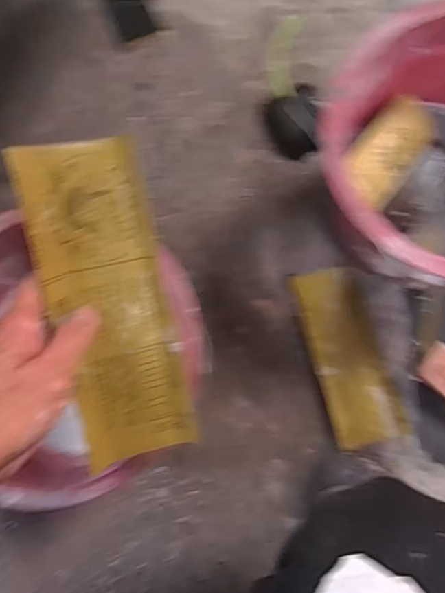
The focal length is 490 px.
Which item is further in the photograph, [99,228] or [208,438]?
[208,438]

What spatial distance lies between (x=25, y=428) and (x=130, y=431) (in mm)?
101

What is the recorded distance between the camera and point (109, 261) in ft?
1.108

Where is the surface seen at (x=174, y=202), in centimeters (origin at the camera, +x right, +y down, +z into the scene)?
(-6.8, -13.4, 69.3)

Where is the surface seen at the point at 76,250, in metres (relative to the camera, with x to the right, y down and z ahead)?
(-0.098, -0.031, 0.327)

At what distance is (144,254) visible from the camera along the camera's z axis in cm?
34.5

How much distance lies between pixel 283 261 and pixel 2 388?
44.7 centimetres

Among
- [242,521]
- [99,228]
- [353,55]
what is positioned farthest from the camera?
[242,521]

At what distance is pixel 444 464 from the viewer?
60.2cm

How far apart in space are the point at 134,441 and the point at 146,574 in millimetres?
365

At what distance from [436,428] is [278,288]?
0.864ft

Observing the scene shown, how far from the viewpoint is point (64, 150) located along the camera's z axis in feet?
1.027

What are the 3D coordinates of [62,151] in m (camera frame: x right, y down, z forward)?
(-0.102, -0.093, 0.312)

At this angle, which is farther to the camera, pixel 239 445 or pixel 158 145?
pixel 158 145

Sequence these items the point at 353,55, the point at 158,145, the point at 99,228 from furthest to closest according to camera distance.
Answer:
the point at 158,145, the point at 353,55, the point at 99,228

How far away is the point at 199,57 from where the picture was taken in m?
0.736

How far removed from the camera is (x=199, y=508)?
2.052 feet

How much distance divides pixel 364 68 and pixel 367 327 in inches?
12.41

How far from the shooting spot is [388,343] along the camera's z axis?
63.7cm

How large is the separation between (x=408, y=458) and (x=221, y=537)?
25.5cm

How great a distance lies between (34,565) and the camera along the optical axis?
25.16 inches

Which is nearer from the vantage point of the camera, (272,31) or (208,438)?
(208,438)

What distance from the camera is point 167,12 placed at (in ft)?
2.484
